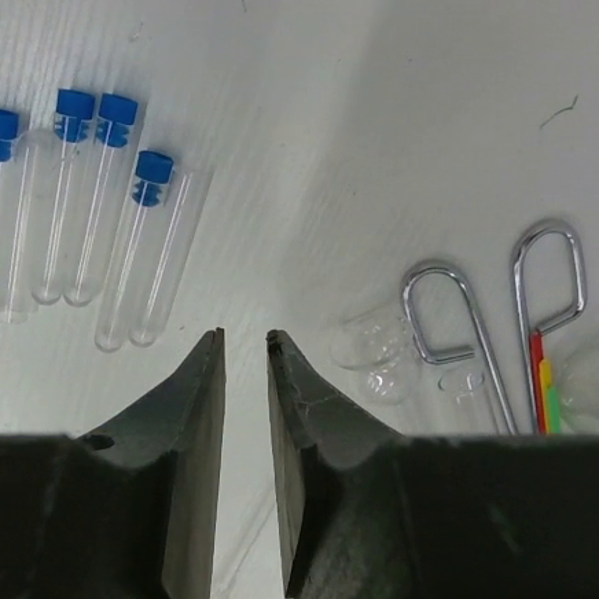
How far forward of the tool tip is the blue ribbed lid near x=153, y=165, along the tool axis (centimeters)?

Approx. 7.5 cm.

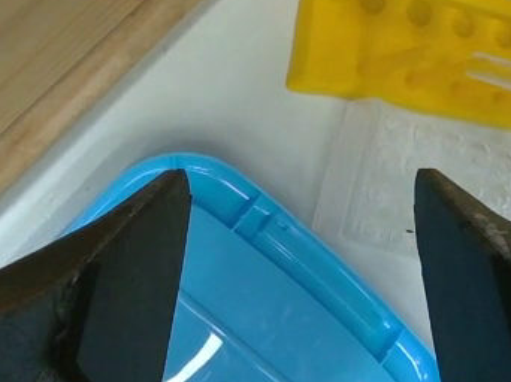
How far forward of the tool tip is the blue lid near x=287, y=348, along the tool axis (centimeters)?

Approx. 1.6 cm.

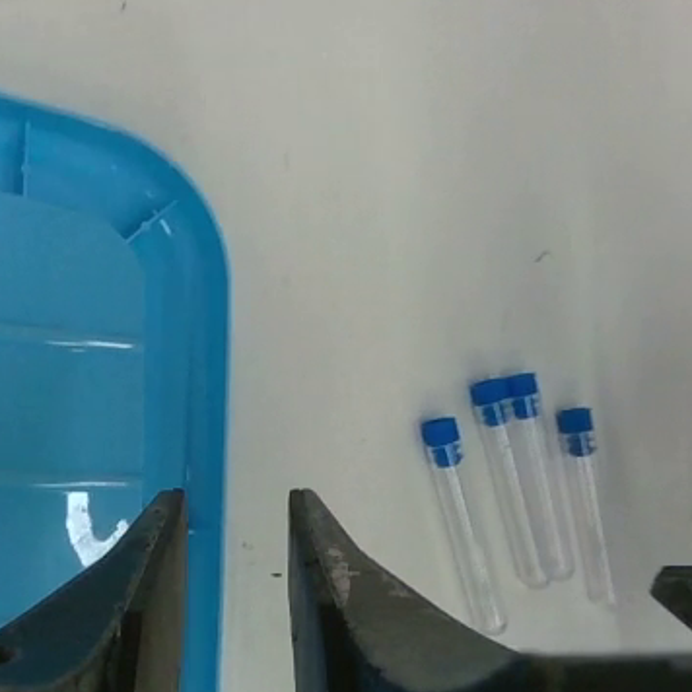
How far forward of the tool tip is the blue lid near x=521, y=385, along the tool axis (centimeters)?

Approx. 11.2 cm.

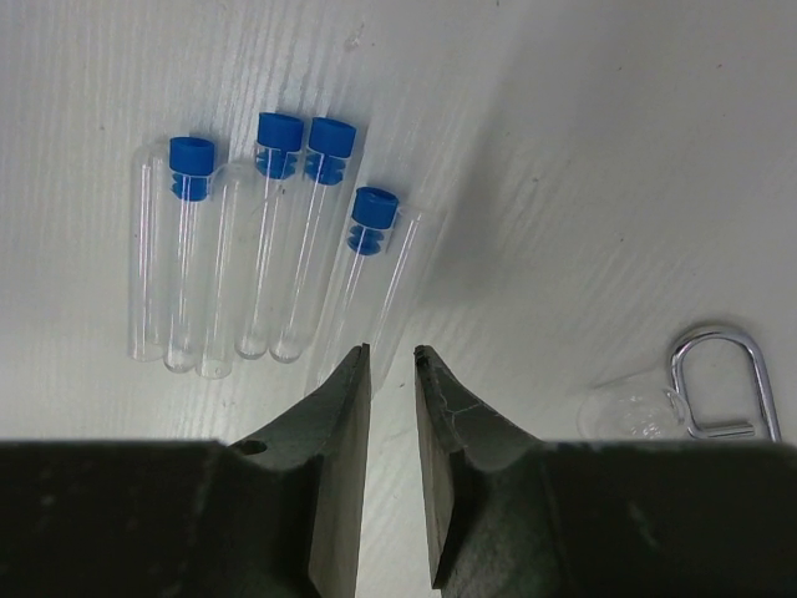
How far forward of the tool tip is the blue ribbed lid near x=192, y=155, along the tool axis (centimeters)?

Approx. 4.2 cm.

